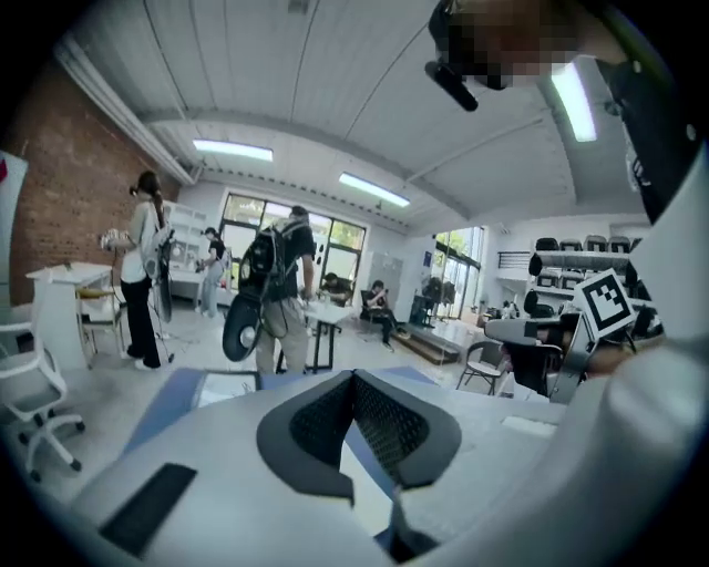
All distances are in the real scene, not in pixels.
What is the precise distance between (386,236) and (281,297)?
402.7cm

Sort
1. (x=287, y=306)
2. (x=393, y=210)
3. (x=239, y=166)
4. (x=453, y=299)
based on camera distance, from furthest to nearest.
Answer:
(x=453, y=299)
(x=393, y=210)
(x=239, y=166)
(x=287, y=306)

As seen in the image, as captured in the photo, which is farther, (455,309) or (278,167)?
(455,309)

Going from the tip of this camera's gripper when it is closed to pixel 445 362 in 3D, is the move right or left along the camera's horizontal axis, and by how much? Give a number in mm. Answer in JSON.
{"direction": "right", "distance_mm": 1620}

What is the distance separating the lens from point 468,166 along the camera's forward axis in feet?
5.841

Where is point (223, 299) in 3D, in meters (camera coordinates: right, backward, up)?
(-2.855, -3.056, -0.325)

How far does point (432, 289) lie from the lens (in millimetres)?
4964

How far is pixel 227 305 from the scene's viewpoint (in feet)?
10.201

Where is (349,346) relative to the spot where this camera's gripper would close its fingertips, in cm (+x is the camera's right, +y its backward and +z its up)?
(-11.2, -273.2, -103.5)

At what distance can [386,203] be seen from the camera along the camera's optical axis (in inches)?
140.59

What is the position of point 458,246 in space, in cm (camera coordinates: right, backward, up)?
(339.5, -495.4, 126.5)

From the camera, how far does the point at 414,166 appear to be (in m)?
2.141

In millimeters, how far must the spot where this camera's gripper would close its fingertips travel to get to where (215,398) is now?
393

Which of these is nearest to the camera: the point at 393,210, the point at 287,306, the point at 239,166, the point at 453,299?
the point at 287,306

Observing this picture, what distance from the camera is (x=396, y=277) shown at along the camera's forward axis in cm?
423.4

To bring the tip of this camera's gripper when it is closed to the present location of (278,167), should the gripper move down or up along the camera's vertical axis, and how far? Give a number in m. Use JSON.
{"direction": "up", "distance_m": 2.309}

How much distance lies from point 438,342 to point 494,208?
9.522 ft

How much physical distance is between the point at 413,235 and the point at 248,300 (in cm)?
452.7

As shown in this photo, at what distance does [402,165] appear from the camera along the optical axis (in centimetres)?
219.4

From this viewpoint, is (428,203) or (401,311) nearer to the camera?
(428,203)

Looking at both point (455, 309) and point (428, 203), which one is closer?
point (428, 203)

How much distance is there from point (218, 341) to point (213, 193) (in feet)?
10.856

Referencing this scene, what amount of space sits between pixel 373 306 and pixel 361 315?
1.091 ft

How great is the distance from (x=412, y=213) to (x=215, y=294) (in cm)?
455.0

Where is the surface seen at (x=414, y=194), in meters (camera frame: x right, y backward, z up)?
(1.153, -2.912, 1.755)

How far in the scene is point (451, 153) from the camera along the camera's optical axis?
1.631 metres

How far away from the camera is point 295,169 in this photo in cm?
271.9
